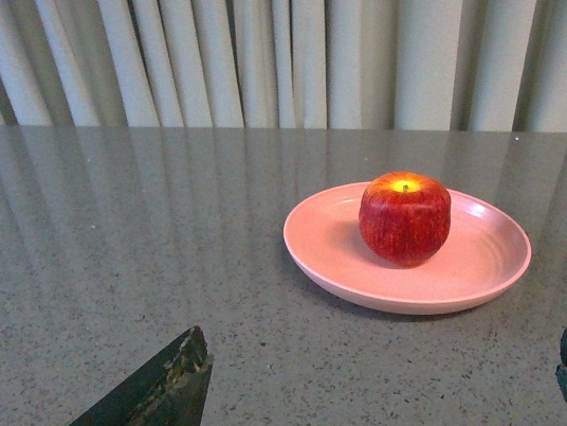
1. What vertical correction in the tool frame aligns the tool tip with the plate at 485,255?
Down 11.3 cm
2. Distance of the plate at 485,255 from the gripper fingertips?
~27.1 cm
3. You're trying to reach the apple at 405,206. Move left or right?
Right
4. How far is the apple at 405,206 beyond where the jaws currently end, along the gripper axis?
~19.8 cm
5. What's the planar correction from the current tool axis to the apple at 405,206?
Right 4.0 cm, then down 5.9 cm
